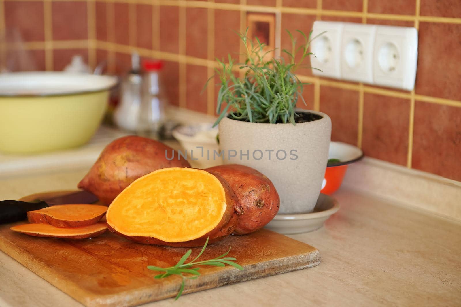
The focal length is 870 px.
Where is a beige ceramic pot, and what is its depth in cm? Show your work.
Pixel: (281, 156)
Edge pixels: (219, 124), (323, 177)
Size in pixels = √((323 - 219)² + (177 - 124)²) = 117 px
Real size ≈ 13.1 cm
Depth = focal length × real size / size in pixels = 870 × 13.1 / 117 = 97.4 cm
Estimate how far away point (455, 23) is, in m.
1.01
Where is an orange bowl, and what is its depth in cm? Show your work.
Pixel: (340, 166)
Edge pixels: (324, 193), (349, 144)
Size in pixels = √((349 - 324)² + (193 - 144)²) = 55 px
Real size ≈ 6.9 cm
Depth = focal length × real size / size in pixels = 870 × 6.9 / 55 = 109.1 cm
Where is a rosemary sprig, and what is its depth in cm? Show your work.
Pixel: (194, 270)
Edge pixels: (154, 277), (235, 258)
Size in pixels = √((235 - 154)² + (277 - 258)²) = 83 px
Real size ≈ 8.2 cm
Depth = focal length × real size / size in pixels = 870 × 8.2 / 83 = 86.0 cm
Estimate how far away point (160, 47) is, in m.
1.55
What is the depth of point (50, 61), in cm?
173.4
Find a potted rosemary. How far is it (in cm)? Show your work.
Pixel: (273, 124)
Edge pixels: (239, 34), (307, 211)
Size in pixels = √((307 - 239)² + (211 - 34)²) = 190 px
Real size ≈ 21.5 cm
Depth = focal length × real size / size in pixels = 870 × 21.5 / 190 = 98.4 cm
